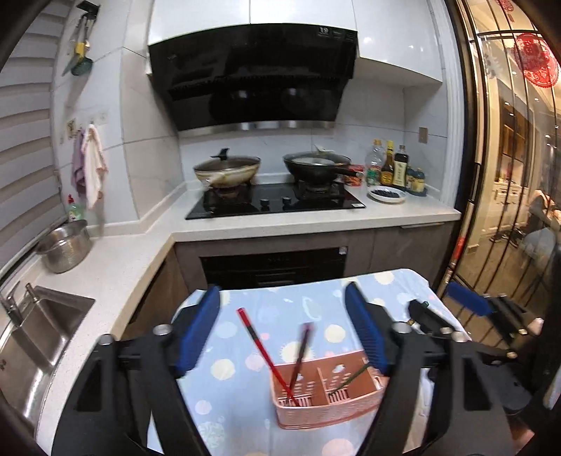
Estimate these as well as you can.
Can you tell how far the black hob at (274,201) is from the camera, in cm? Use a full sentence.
The camera sees the black hob at (274,201) at a depth of 94.9 centimeters.
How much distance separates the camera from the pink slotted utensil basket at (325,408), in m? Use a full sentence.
Relative to the camera, the pink slotted utensil basket at (325,408) sits at a depth of 0.173 meters.
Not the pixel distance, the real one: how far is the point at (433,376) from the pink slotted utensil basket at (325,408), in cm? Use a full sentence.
A string stretched from the point at (433,376) to the pink slotted utensil basket at (325,408) would measure 15.0 centimeters.
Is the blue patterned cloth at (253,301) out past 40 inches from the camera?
no
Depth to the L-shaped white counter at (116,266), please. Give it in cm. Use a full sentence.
Seen from the camera, the L-shaped white counter at (116,266) lies at a depth of 52.3 centimeters.
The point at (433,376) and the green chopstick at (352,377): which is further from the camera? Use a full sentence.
Of the two, the point at (433,376) and the green chopstick at (352,377), the farther is the green chopstick at (352,377).
